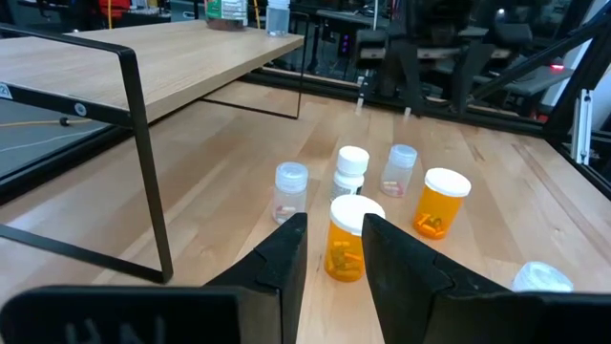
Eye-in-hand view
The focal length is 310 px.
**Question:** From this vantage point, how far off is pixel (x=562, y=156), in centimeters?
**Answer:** ~66.1 cm

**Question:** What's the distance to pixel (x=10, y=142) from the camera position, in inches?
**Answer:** ~15.0 in

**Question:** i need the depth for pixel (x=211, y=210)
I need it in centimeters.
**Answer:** ~33.4 cm

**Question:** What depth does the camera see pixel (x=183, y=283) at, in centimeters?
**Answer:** ~25.0 cm

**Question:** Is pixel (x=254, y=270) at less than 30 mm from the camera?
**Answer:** No

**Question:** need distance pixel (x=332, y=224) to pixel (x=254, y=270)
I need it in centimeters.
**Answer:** ~19.3 cm

